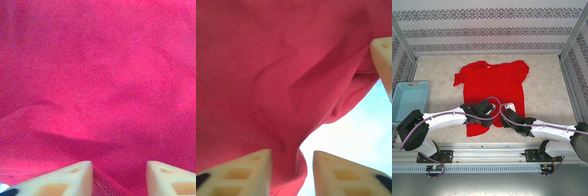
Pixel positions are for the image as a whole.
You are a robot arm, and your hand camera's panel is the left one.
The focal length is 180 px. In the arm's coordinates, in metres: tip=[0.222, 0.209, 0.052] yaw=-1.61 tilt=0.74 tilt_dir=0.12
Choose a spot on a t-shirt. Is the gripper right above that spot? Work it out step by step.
T-shirt: pixel (123, 71)
Where the gripper would land: (126, 166)
Error right in the image ≈ -0.002 m
Error up in the image ≈ 0.071 m
Image right, in the arm's axes = (cos(yaw), sin(yaw)) = (cos(-1.61), sin(-1.61)) = (-0.039, -0.999)
Image up, in the arm's axes = (-sin(yaw), cos(yaw)) = (0.999, -0.039)
Move = error right × image right + error up × image up = -0.002 × (-0.039, -0.999) + 0.071 × (0.999, -0.039) = (0.071, -0.001) m
Target = tip + move = (0.222, 0.209) + (0.071, -0.001) = (0.293, 0.208) m
Length of the move = √(0.071² + (-0.001)²) = 0.071 m
Lined up (within 0.02 m)? 0.071 ≥ 0.02, so no
